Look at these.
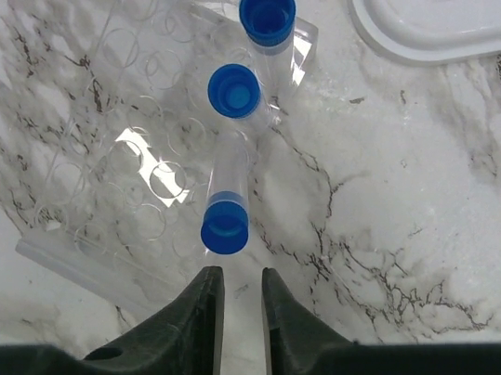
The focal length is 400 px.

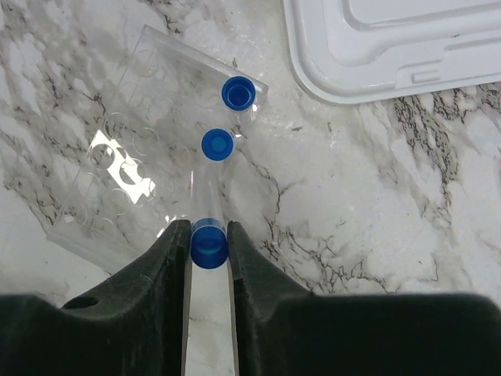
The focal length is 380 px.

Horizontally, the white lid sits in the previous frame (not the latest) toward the right.
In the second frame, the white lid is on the right.
